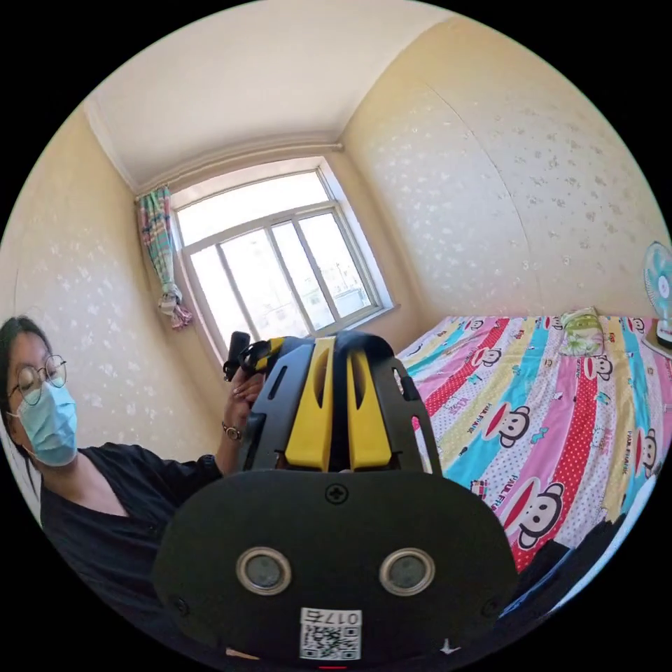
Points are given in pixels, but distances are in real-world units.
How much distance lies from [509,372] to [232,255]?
233.3 centimetres

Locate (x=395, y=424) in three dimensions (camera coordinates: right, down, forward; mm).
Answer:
(24, 32, 69)

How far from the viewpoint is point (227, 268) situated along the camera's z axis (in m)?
1.659

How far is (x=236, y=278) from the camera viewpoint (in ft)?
5.581

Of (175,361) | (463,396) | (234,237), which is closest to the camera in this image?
(463,396)

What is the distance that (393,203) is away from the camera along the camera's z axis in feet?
5.383

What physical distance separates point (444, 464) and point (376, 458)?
0.725 meters

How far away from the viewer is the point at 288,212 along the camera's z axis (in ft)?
5.946

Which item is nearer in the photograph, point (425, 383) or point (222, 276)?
point (425, 383)

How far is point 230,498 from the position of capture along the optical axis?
0.131 feet

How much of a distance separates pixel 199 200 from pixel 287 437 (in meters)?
2.601

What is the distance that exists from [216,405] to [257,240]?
5.350 ft

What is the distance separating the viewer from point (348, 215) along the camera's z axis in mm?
1907

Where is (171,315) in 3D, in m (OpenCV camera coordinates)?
(-1.321, -0.211, 1.277)

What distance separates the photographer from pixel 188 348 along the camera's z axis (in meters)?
1.425

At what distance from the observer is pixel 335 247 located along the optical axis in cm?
202.9

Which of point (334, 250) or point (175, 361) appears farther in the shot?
point (334, 250)

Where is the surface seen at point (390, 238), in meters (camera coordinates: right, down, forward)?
(0.627, -1.120, 1.925)

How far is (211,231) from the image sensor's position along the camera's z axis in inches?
63.57

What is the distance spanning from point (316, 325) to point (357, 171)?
1859mm

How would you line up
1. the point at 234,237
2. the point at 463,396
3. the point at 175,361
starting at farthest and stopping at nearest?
the point at 234,237, the point at 175,361, the point at 463,396

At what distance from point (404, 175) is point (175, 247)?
217.9 centimetres

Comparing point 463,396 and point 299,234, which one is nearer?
point 463,396
